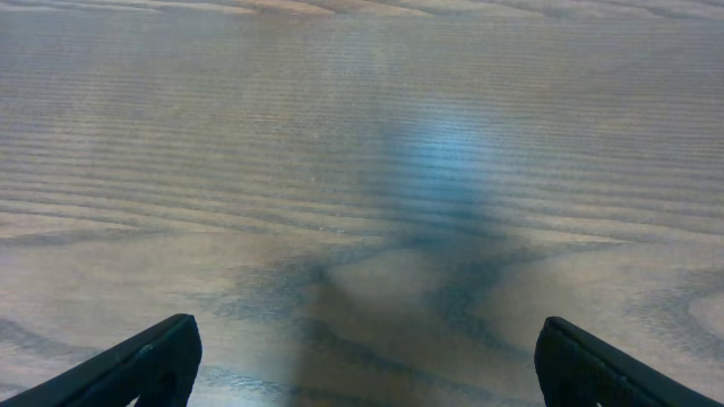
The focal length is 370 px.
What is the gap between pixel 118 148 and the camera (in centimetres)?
23.1

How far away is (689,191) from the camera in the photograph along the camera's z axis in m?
0.210

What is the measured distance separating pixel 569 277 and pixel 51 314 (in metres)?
0.270

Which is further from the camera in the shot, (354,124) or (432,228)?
(354,124)

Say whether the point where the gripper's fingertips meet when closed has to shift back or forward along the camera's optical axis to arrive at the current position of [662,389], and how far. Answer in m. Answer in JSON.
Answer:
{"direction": "back", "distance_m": 0.036}

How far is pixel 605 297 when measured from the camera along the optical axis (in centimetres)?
18.5

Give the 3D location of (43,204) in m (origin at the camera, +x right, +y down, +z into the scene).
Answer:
(-0.191, 0.000, 0.216)

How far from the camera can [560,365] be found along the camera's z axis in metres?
0.084

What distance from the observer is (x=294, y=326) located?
7.22 inches

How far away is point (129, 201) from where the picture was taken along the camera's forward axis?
215 mm

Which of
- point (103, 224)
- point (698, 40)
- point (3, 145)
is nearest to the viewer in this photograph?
point (103, 224)

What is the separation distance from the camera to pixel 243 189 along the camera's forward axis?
21.7 centimetres

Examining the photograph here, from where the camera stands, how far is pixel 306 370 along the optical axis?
0.175 m

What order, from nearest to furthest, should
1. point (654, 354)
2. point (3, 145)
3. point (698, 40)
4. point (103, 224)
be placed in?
point (654, 354) → point (103, 224) → point (3, 145) → point (698, 40)

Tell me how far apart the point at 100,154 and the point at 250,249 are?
0.401 ft

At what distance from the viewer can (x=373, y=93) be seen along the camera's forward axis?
24.6 centimetres

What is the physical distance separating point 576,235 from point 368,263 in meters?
0.115

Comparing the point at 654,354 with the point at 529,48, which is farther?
the point at 529,48

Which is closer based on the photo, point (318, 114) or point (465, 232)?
point (465, 232)

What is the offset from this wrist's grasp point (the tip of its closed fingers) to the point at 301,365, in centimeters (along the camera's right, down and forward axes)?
(-2.9, 4.4, 8.0)

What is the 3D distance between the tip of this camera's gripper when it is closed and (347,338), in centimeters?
9.1

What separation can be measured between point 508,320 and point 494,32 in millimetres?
205

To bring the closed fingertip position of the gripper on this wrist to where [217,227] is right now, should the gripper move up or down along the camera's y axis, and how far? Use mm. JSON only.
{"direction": "up", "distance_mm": 21}

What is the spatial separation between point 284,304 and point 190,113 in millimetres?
144

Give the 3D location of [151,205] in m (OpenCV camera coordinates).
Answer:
(-0.125, 0.000, 0.214)

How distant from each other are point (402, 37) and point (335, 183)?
5.06 inches

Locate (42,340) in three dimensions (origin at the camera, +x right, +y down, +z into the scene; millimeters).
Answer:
(-162, 69, 183)
